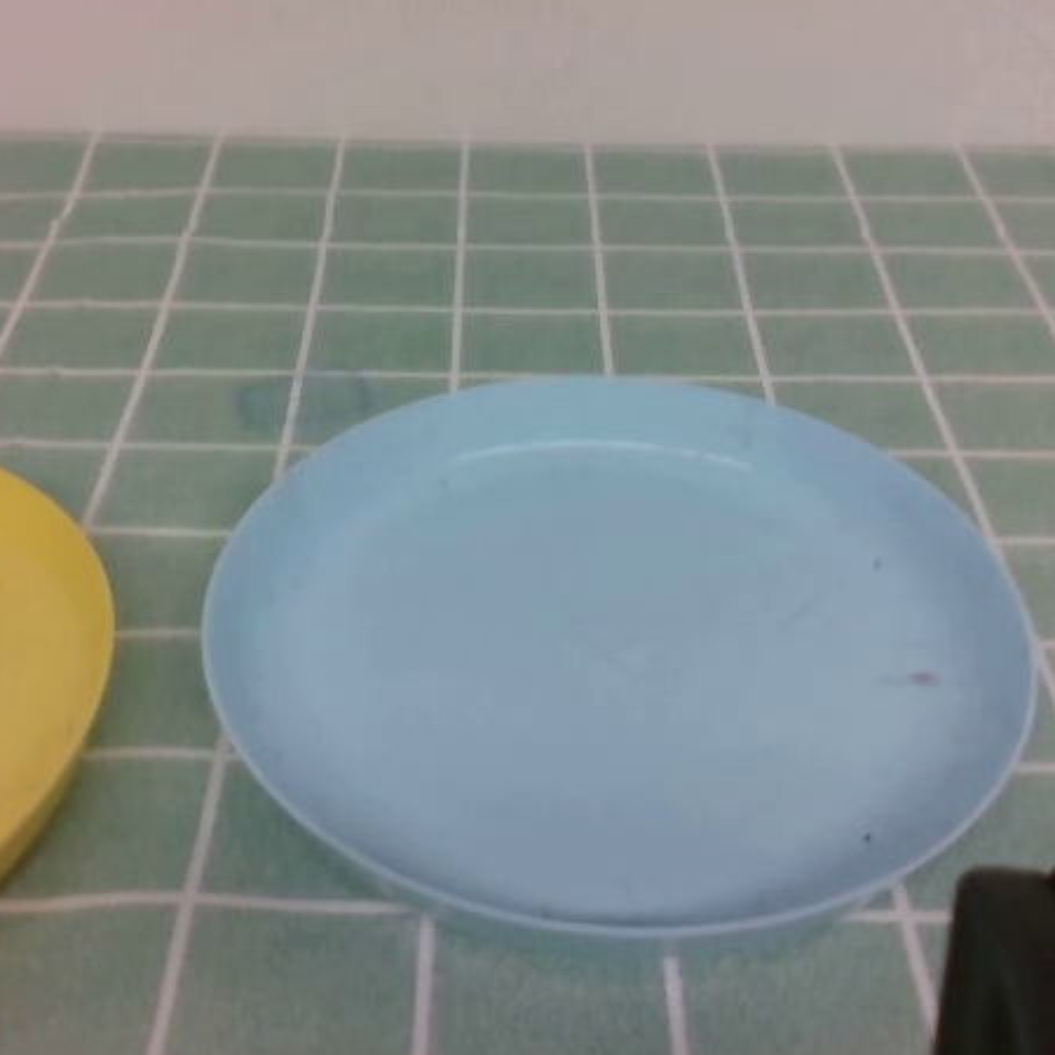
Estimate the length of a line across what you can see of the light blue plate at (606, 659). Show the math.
Real size ≈ 18.6 cm
Edges: (204, 624), (1033, 697)
Size in pixels = √((1033 − 204)² + (697 − 624)²) = 832 px
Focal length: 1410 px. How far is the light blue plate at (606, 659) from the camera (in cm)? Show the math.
Depth = focal length × real size ÷ size in pixels = 1410 × 18.6 ÷ 832 = 31.5 cm
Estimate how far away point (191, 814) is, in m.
0.31
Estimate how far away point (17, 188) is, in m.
0.51
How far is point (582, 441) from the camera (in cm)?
40.1
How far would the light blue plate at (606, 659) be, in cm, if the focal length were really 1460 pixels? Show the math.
Depth = focal length × real size ÷ size in pixels = 1460 × 18.6 ÷ 832 = 32.6 cm
